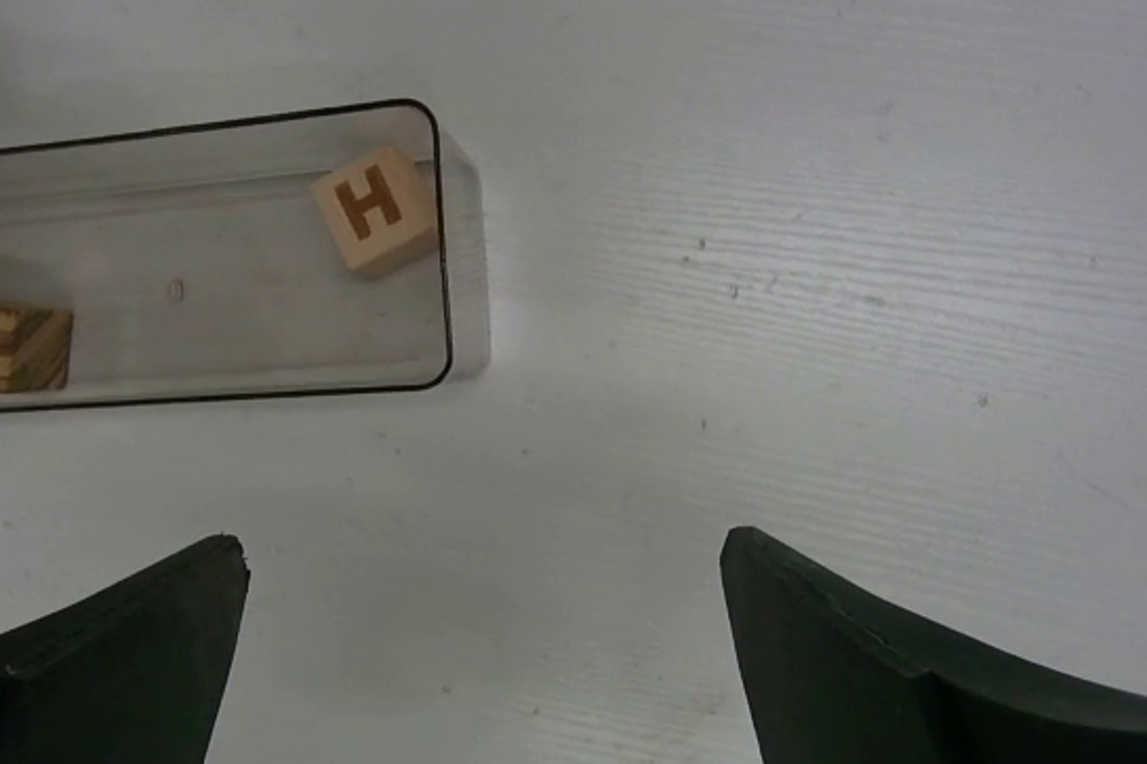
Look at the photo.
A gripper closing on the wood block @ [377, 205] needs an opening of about 0.033 m.
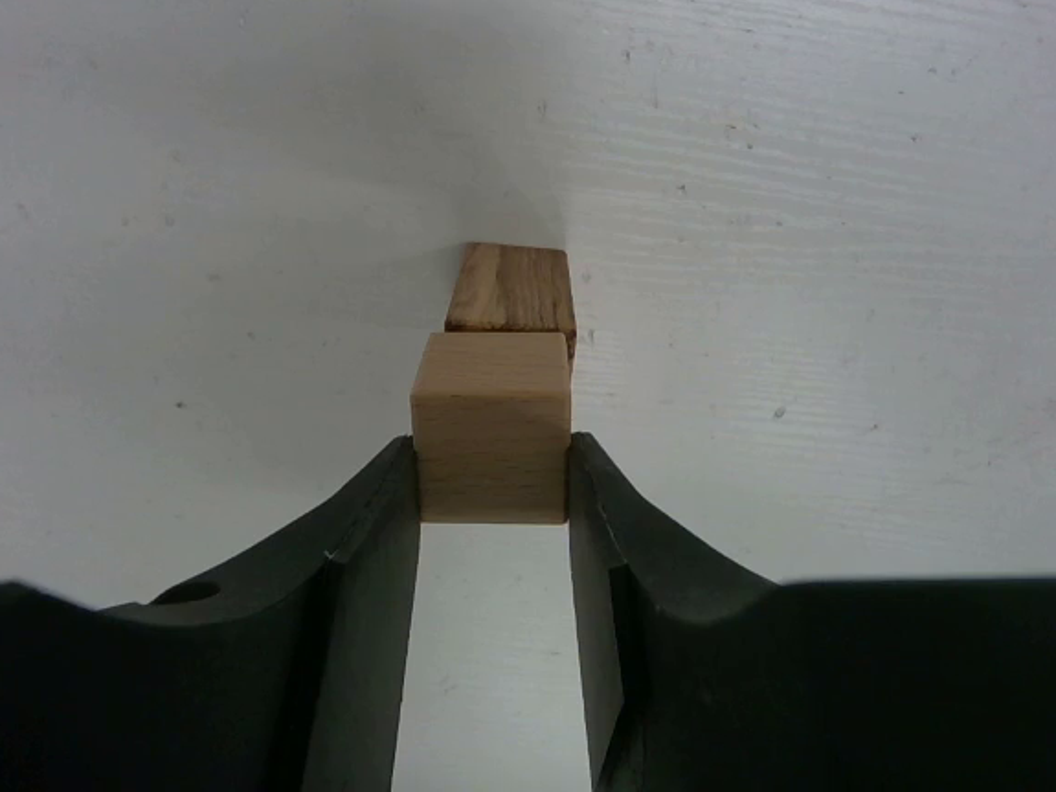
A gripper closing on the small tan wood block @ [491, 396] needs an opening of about 0.029 m.
